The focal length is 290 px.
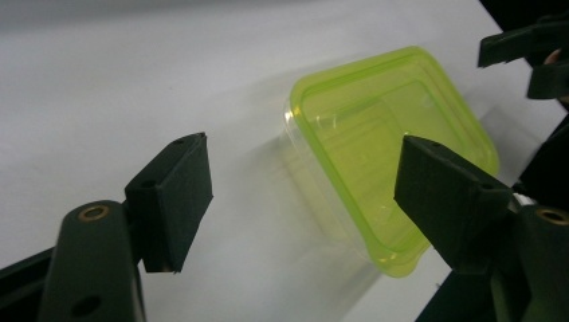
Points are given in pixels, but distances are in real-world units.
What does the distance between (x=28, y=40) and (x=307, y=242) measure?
0.188m

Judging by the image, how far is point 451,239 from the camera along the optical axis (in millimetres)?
80

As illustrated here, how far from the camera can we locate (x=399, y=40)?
12.26 inches

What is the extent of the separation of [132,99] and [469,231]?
0.169 meters

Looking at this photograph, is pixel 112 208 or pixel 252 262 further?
pixel 252 262

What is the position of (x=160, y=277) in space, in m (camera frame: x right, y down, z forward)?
(-0.059, 0.055, 0.138)

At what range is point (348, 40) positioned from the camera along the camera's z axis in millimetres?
272

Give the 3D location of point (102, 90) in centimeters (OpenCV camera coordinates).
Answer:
(-10.0, -3.9, 15.8)

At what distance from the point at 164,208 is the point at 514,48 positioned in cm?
30.2

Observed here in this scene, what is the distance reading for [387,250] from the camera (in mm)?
146

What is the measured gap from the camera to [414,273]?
0.207 metres

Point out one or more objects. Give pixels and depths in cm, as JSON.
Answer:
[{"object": "container", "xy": [389, 146], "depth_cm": 23.7}]

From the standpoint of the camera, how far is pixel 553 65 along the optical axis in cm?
18.4

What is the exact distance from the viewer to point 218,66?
0.198 meters

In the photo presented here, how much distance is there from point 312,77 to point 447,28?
0.310m

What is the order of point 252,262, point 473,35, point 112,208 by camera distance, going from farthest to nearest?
point 473,35, point 252,262, point 112,208

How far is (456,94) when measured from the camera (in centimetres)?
21.9

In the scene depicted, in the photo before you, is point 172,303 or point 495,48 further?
point 495,48
